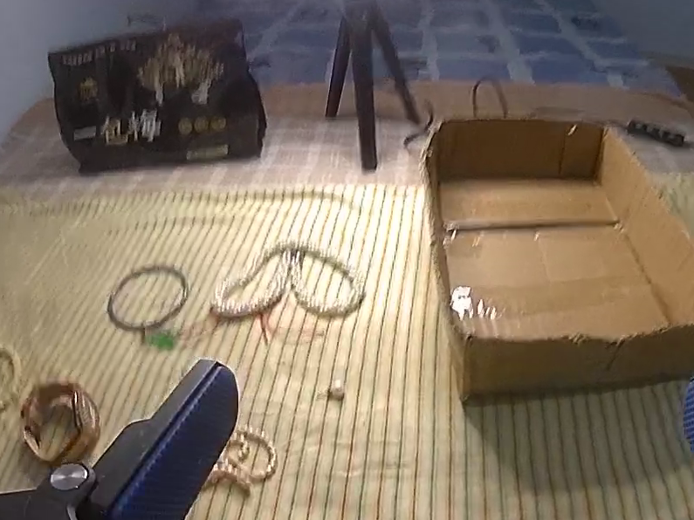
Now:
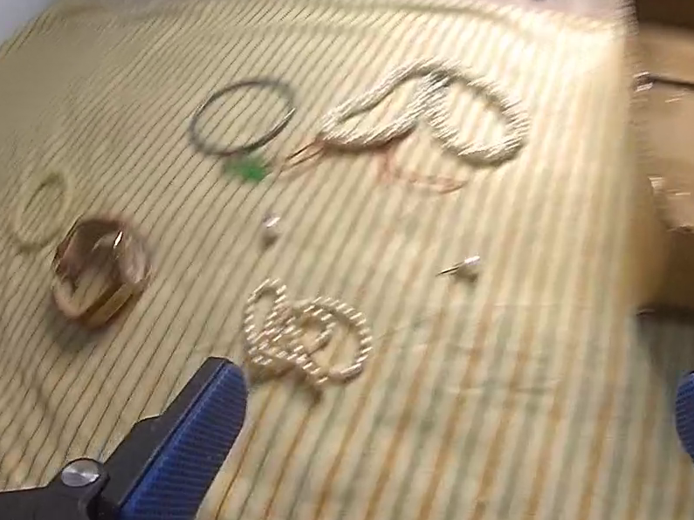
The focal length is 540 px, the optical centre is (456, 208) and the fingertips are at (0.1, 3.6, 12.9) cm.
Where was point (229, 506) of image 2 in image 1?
out of view
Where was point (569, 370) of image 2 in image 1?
[420, 447]
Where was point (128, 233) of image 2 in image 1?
[80, 393]
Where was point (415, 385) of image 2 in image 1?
[313, 475]
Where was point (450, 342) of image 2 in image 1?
[332, 442]
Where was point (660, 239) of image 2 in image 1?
[457, 345]
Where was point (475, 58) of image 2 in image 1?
[320, 233]
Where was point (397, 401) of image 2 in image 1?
[303, 488]
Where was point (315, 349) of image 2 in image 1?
[238, 461]
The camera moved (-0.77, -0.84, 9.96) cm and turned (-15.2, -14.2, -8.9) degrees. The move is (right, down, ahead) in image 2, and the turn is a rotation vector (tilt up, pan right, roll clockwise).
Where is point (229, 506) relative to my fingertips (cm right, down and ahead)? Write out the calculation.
Match in image 1: out of view, so can't triangulate
Estimated depth ≈ 17.5 cm
Right of the camera ≈ -9.0 cm
Down from the camera ≈ 11.8 cm
Offset = (right, down, depth) − fingertips = (-9.0, 11.8, 17.5) − (0.1, 3.6, 12.9) = (-9.1, 8.2, 4.6) cm
Would closing now pinch that exact spot? no
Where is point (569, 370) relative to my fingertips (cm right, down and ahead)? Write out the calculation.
Match in image 1: (420, 447)
Lens distortion: too large to triangulate
Estimated depth ≈ 21.1 cm
Right of the camera ≈ 4.6 cm
Down from the camera ≈ 6.7 cm
Offset = (right, down, depth) − fingertips = (4.6, 6.7, 21.1) − (0.1, 3.6, 12.9) = (4.5, 3.1, 8.2) cm
Would closing now pinch that exact spot? no
